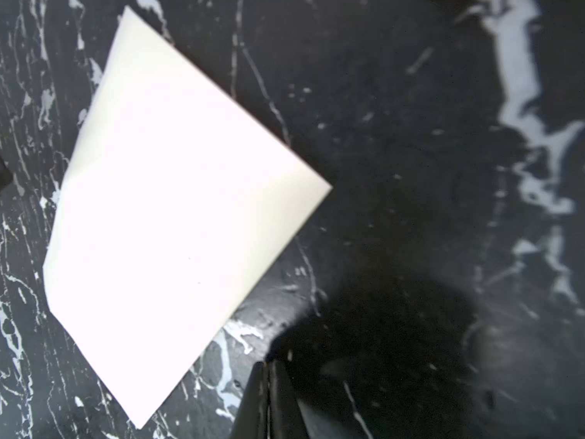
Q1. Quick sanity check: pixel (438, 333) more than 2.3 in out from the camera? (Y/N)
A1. Y

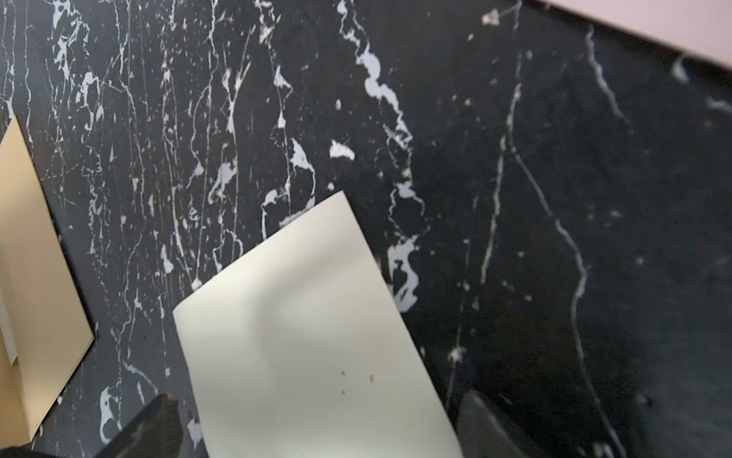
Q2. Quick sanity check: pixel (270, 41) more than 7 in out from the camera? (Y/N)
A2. N

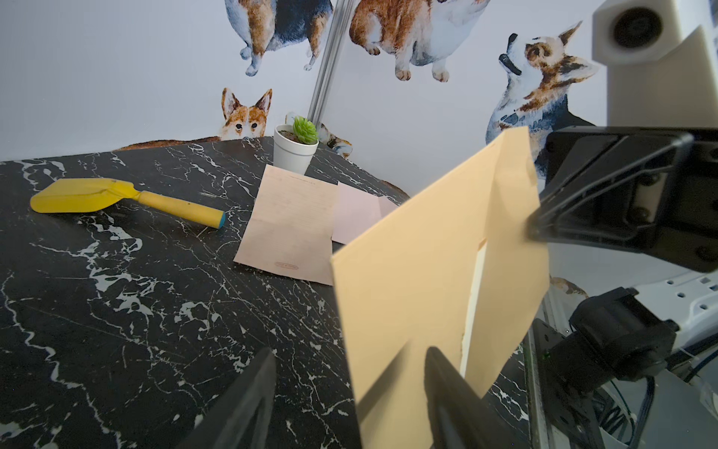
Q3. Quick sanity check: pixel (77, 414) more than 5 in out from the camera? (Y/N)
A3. Y

